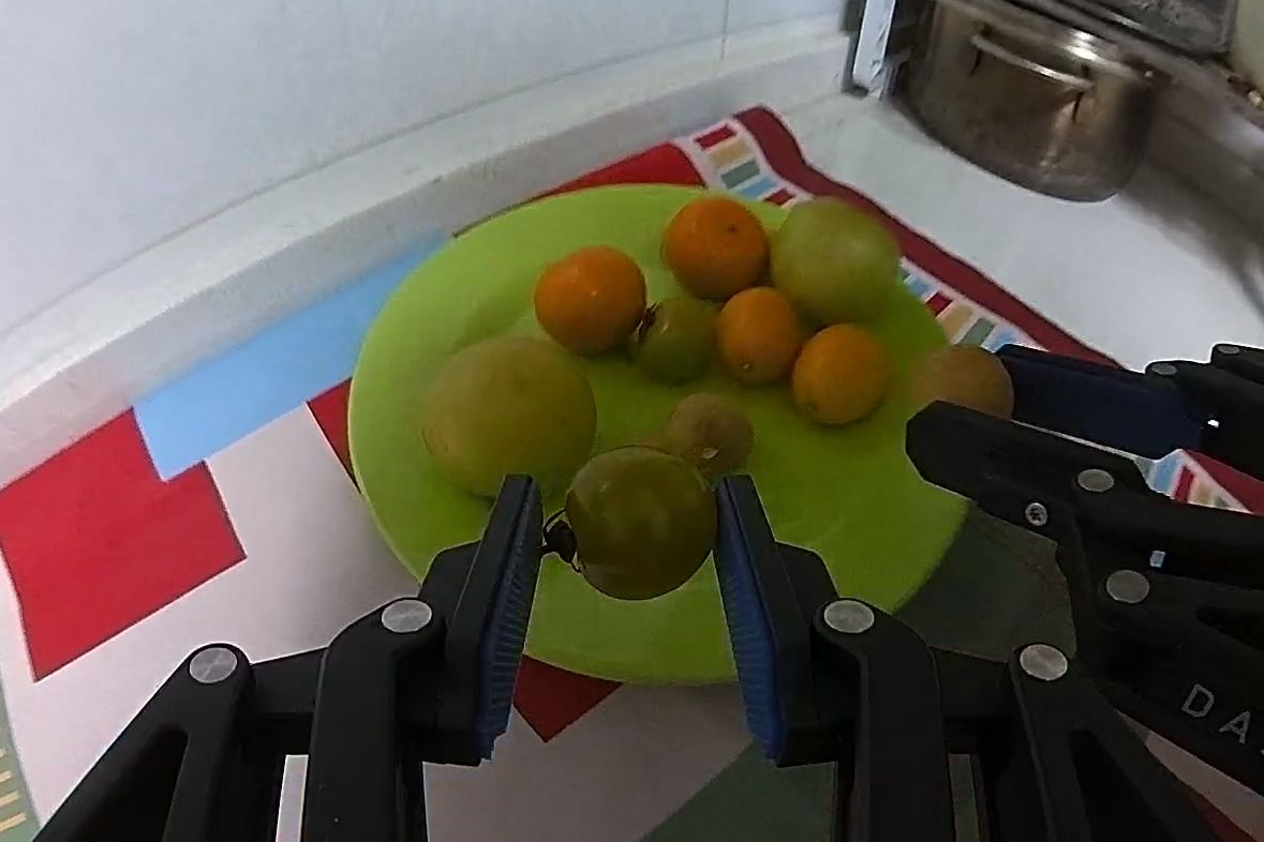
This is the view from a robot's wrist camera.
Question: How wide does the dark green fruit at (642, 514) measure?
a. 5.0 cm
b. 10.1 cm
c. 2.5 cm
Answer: c

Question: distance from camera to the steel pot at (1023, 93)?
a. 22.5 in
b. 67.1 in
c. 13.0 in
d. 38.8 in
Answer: c

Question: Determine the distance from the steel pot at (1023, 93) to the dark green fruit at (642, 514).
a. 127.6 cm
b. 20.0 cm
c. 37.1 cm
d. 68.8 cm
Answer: c

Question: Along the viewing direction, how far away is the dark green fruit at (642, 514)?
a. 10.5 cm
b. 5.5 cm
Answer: a

